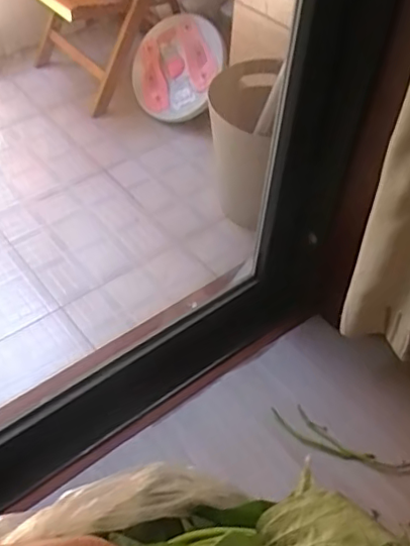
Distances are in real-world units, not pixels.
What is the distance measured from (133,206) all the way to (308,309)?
1.747 ft

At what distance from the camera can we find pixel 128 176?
147.3 cm

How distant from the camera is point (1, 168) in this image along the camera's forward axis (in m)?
1.488

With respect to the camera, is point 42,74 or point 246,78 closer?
point 246,78

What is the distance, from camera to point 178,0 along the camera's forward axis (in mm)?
1664

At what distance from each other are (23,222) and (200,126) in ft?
1.715

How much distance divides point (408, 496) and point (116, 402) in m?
0.453

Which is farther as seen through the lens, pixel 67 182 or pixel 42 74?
pixel 42 74

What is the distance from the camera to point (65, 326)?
1139mm

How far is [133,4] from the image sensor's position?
156.5cm

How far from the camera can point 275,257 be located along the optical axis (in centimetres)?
103.7

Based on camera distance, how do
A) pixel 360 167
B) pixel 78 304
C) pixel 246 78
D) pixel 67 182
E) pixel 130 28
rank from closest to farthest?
pixel 360 167 < pixel 78 304 < pixel 246 78 < pixel 67 182 < pixel 130 28

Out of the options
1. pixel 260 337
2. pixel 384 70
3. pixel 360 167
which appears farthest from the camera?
pixel 260 337

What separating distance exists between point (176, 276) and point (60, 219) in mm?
311

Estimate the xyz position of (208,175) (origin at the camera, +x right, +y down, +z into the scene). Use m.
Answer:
(0.008, -0.226, 1.380)

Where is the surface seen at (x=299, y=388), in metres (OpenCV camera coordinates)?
(0.152, 0.186, 0.989)

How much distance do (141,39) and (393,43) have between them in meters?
1.062

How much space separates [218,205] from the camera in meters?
1.349

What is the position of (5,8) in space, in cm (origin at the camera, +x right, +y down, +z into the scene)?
(-59.3, -78.7, 173.8)

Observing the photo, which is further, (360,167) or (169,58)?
(169,58)

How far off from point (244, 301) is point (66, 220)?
0.506 metres

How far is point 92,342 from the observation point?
112.2cm

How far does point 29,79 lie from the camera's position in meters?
1.738
